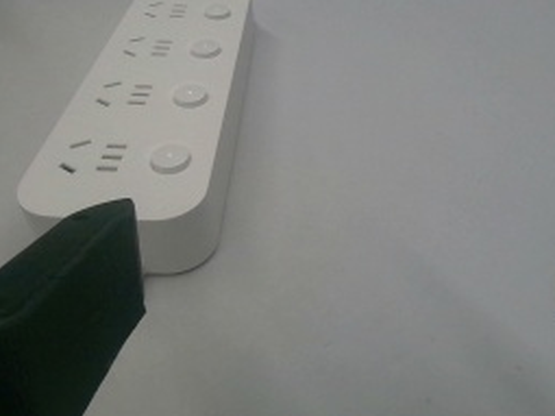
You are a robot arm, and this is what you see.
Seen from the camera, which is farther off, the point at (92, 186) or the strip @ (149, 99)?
The strip @ (149, 99)

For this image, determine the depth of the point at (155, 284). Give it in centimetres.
18.2 cm

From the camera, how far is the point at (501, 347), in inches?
6.6 in

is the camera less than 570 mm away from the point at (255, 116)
Yes

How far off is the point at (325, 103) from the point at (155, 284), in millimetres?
141 mm

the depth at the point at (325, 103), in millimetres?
265 mm

